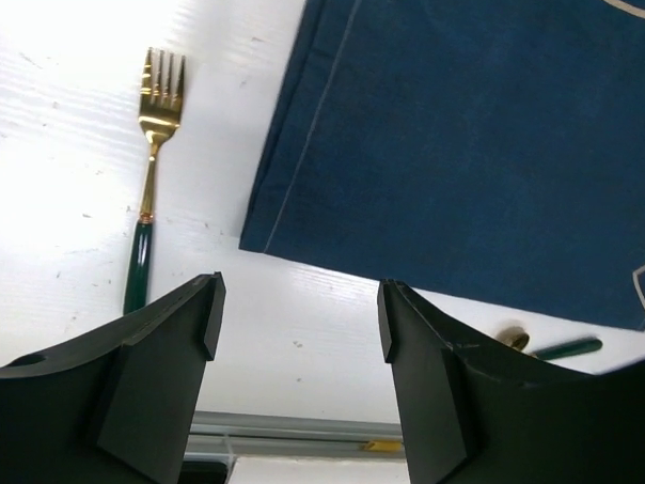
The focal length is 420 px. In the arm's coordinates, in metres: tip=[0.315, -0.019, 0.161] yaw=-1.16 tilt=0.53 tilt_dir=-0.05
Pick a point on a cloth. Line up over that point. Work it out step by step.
Cloth: at (460, 142)
Going straight down, the gripper lands at: (250, 177)
Offset right in the picture ≈ 0.153 m
Offset up in the picture ≈ 0.019 m
Picture right, in the arm's axes = (cos(yaw), sin(yaw)) = (cos(-1.16), sin(-1.16)) = (0.399, -0.917)
Picture up, in the arm's axes = (-sin(yaw), cos(yaw)) = (0.917, 0.399)
Move = offset right × picture right + offset up × picture up = 0.153 × (0.399, -0.917) + 0.019 × (0.917, 0.399) = (0.078, -0.133) m
Goal = tip + move = (0.315, -0.019) + (0.078, -0.133) = (0.393, -0.152) m
Length of the move = √(0.078² + (-0.133)²) = 0.154 m
Already lined up (within 0.02 m)? 0.154 ≥ 0.02, so no
